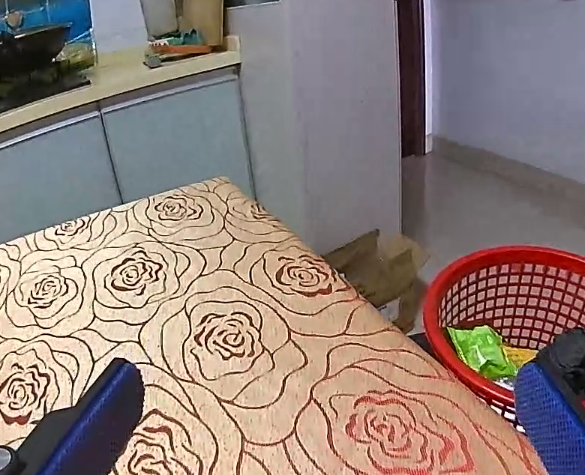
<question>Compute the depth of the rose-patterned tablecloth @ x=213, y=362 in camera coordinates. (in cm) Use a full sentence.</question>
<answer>From the lens, the rose-patterned tablecloth @ x=213, y=362 is about 32.1 cm away.</answer>
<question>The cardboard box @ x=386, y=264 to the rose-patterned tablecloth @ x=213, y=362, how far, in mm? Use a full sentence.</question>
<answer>The straight-line distance between the cardboard box @ x=386, y=264 and the rose-patterned tablecloth @ x=213, y=362 is 907 mm.</answer>
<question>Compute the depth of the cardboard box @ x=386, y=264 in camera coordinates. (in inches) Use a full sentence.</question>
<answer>Seen from the camera, the cardboard box @ x=386, y=264 lies at a depth of 46.3 in.</answer>
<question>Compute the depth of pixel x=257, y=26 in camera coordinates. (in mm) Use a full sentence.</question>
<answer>Looking through the camera, pixel x=257, y=26 is about 1025 mm away.</answer>
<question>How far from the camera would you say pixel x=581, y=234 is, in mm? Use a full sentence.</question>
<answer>Pixel x=581, y=234 lies at roughly 1600 mm from the camera.</answer>
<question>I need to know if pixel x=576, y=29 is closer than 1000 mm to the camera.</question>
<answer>no</answer>
